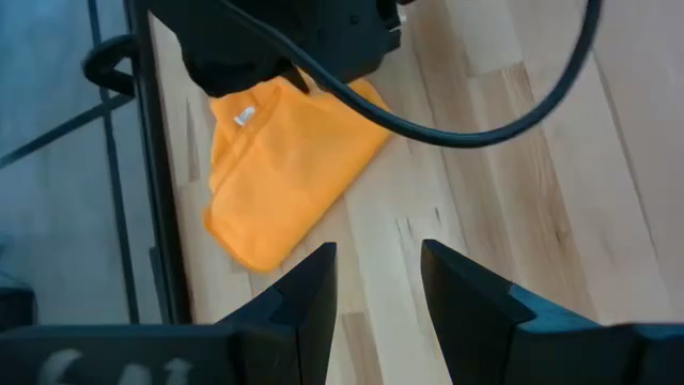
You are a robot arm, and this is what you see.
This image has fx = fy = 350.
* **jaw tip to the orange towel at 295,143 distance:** 24.5 cm
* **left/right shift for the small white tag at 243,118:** 11.7 cm left
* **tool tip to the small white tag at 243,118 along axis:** 26.7 cm
